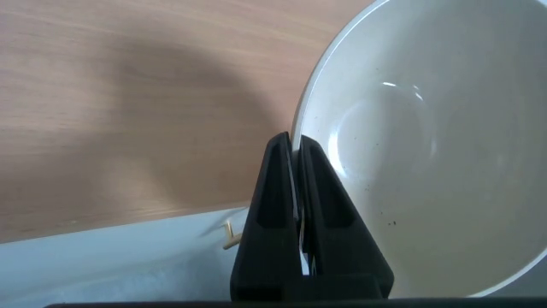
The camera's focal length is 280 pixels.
Question: Along the viewing direction, how far away is the spot at pixel <478, 124>?
Answer: roughly 16.0 cm

Question: Which is more close to camera, the spot at pixel <154, 44> or the spot at pixel <421, 165>?
Answer: the spot at pixel <421, 165>

Question: For this image, is the spot at pixel <176, 108> less than 34 cm away from the camera? True or false?
Answer: true

Question: From where this photo was taken, how far away is the spot at pixel <474, 172>?
Answer: roughly 16.2 cm

Question: Estimate the real-world distance between the spot at pixel <176, 108> and the spot at pixel <126, 169>.
Answer: roughly 5.9 cm

